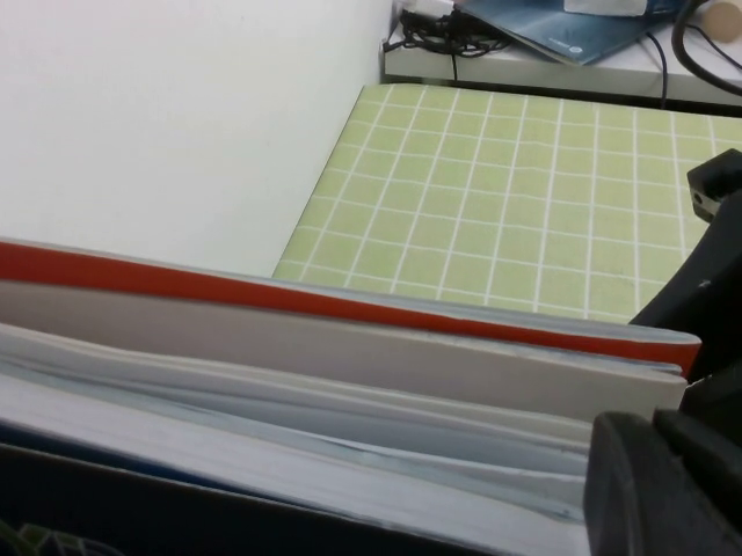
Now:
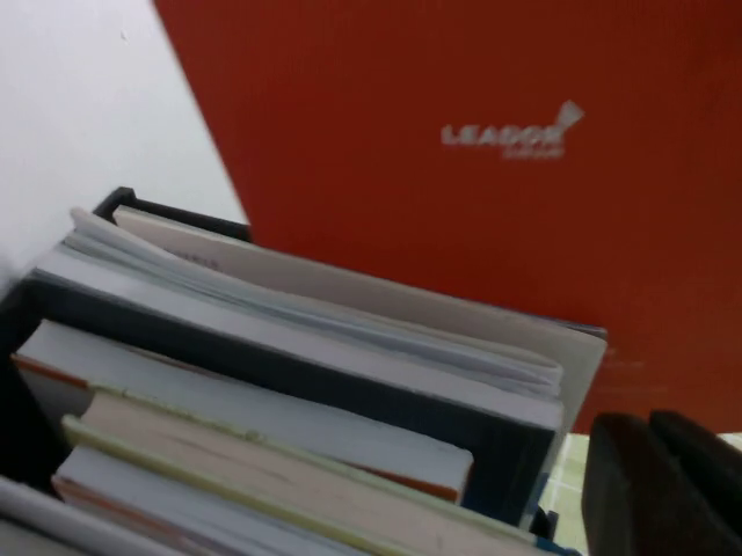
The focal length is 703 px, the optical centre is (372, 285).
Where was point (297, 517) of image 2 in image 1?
out of view
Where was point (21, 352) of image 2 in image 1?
out of view
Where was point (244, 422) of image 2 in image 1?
out of view
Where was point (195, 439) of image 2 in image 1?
out of view
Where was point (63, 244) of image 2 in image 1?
out of view
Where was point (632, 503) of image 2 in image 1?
on the gripper
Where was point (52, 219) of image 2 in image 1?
out of view
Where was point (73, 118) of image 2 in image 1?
out of view
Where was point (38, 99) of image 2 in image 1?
out of view
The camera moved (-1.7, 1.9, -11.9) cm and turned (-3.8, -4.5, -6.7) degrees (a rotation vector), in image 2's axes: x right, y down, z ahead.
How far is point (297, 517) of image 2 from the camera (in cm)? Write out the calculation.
In image 1: out of view, so can't triangulate
Depth ~ 24.7 cm
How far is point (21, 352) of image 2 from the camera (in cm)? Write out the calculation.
In image 1: out of view, so can't triangulate
Depth ~ 29.9 cm
